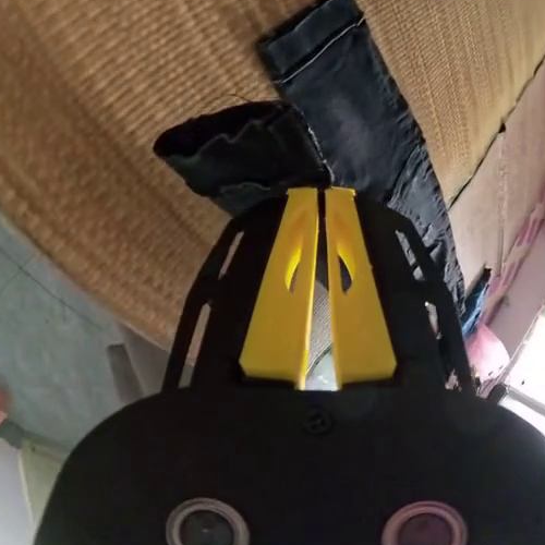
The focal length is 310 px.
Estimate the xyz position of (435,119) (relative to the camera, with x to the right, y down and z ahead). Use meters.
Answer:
(0.414, -0.375, 0.635)

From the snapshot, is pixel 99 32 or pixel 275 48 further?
pixel 275 48

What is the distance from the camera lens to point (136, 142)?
0.35m

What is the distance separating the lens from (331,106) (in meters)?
0.46

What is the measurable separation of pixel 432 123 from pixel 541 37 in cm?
130.5

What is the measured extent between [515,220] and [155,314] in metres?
2.14

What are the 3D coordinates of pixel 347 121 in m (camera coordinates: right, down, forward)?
(0.132, -0.268, 0.492)

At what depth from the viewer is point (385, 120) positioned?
0.54 m

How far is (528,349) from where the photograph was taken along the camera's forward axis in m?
2.39

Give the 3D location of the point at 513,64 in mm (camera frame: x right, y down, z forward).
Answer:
(973, -783, 776)

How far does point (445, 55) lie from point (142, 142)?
731 millimetres

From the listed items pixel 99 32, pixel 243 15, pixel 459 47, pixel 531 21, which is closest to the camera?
pixel 99 32

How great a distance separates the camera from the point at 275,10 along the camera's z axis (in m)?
0.34

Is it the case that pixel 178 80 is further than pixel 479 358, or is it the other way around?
pixel 479 358

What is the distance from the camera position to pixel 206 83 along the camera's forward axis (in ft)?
1.17

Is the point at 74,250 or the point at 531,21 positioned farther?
the point at 531,21

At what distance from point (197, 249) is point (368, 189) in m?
0.35

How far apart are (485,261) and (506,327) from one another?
1.62m

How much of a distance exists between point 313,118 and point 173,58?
236 mm

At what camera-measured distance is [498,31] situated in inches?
24.62

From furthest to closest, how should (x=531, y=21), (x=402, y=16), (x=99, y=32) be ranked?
(x=531, y=21) → (x=402, y=16) → (x=99, y=32)

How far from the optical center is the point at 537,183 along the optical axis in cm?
175.2

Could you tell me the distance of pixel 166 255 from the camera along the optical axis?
1.492 ft
